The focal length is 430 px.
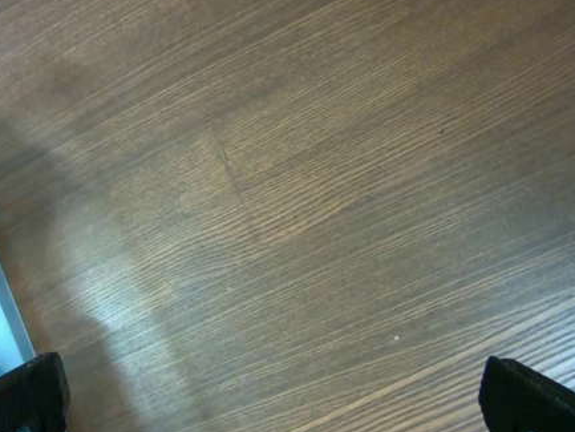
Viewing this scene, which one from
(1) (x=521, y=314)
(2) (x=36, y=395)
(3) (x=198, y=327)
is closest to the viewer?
(2) (x=36, y=395)

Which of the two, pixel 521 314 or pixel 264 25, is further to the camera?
pixel 264 25

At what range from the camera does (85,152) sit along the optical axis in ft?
1.09

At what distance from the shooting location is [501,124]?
11.51 inches

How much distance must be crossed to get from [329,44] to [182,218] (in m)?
0.17

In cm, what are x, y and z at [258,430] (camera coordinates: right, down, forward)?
(-2.0, 15.0, 30.0)

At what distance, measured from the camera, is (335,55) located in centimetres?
31.2

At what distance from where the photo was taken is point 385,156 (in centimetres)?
30.2

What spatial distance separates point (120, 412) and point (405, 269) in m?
0.23

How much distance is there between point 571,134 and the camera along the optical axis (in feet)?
0.94

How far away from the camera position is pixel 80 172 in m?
0.33

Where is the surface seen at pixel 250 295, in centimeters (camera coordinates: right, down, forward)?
(-2.6, 5.7, 30.7)

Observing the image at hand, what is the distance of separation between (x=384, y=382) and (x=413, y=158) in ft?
0.50

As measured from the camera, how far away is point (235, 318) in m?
0.31

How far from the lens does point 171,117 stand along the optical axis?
325 millimetres

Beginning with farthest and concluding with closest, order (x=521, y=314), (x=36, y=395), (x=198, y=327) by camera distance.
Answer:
(x=198, y=327) > (x=521, y=314) > (x=36, y=395)

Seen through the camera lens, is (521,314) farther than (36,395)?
Yes

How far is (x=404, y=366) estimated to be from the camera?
0.950 feet

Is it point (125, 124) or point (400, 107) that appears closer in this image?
point (400, 107)

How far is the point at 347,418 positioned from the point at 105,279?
0.20 metres

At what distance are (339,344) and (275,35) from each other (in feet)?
0.75

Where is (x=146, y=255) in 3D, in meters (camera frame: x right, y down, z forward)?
(-0.105, 0.030, 0.320)

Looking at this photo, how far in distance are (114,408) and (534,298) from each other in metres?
0.30
